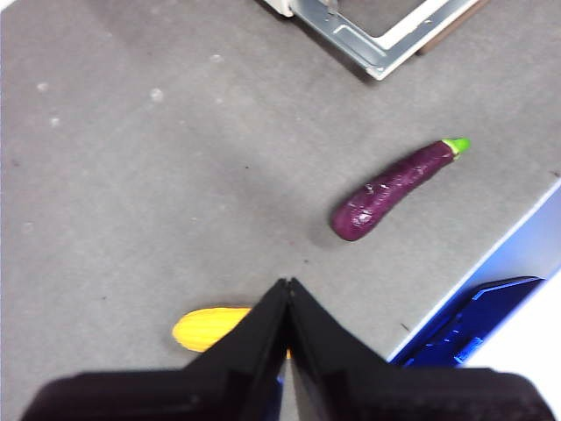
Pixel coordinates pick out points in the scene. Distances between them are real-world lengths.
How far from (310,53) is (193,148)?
193 millimetres

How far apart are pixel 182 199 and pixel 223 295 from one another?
129mm

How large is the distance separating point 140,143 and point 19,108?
0.219m

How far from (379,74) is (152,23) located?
1.171ft

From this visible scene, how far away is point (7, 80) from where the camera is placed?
60.8cm

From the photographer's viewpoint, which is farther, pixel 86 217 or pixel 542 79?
pixel 86 217

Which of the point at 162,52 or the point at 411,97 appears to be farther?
the point at 162,52

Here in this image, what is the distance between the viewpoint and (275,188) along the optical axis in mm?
459

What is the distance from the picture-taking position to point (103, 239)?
48.1cm

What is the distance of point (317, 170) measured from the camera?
456 mm

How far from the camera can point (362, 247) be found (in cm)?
41.6

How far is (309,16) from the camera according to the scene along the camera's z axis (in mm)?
491

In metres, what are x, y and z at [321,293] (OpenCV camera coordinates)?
(0.035, 0.085, 0.410)

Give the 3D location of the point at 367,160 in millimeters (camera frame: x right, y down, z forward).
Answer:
(91, -58, 448)

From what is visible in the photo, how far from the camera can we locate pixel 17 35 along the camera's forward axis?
638 millimetres

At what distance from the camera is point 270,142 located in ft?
1.578

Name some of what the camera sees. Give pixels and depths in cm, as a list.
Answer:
- dark grey table [159,194]: 48.7 cm

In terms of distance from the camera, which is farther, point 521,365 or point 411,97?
point 411,97
